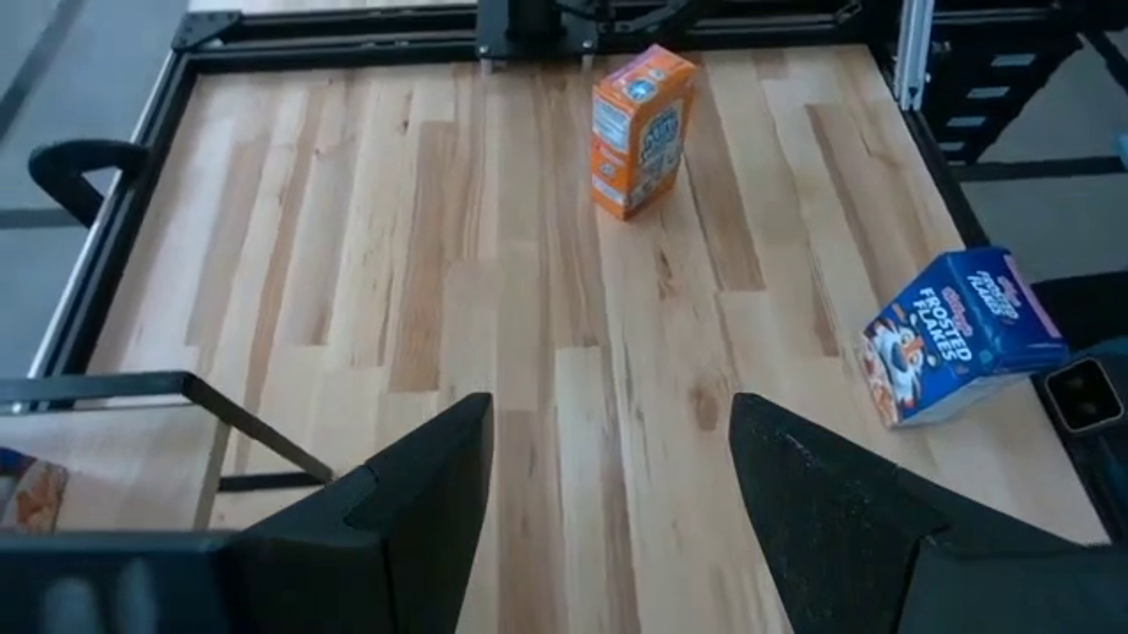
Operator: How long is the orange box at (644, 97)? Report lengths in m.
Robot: About 0.137 metres.
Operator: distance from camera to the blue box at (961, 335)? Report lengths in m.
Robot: Roughly 0.331 metres from the viewpoint.
